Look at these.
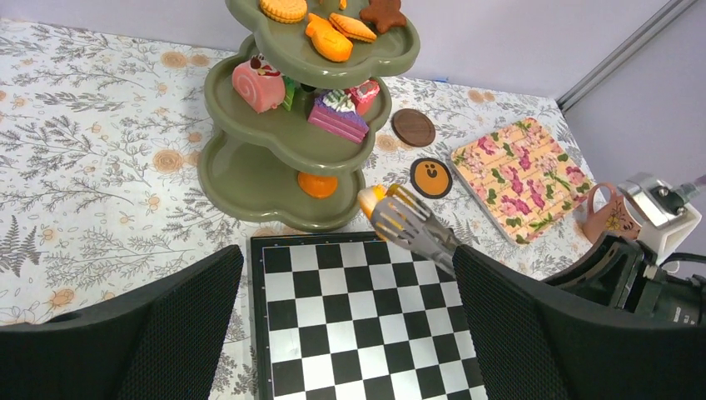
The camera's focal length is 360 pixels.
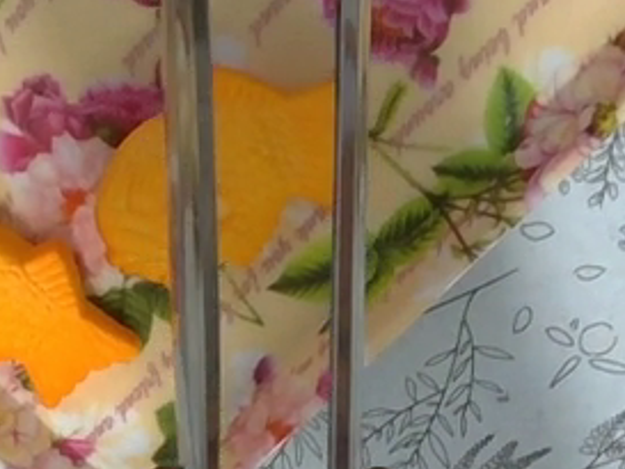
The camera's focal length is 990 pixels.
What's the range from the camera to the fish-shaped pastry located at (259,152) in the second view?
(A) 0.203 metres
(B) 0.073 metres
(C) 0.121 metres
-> (A) 0.203 metres
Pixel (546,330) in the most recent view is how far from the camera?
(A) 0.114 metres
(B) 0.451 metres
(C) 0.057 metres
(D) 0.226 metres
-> (D) 0.226 metres
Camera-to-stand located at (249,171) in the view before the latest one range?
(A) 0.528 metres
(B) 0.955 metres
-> (A) 0.528 metres
